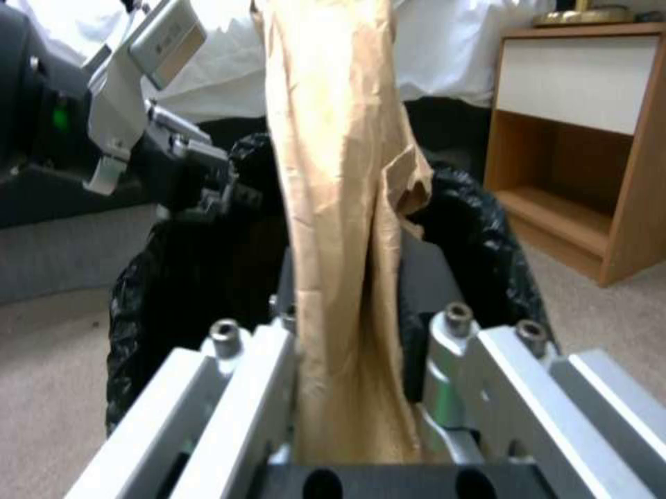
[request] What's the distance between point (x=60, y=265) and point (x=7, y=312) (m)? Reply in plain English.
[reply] Approximately 0.156 m.
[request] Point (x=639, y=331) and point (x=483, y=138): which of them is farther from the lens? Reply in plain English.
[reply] Point (x=483, y=138) is the farther one.
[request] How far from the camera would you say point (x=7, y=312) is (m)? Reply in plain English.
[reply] Maybe 0.823 m.
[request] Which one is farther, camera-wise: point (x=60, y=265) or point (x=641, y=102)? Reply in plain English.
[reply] Probably point (x=60, y=265).
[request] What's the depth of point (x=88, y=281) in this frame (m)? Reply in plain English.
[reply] It's 0.861 m away.
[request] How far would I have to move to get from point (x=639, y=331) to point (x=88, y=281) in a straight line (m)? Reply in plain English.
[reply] Just about 1.266 m.
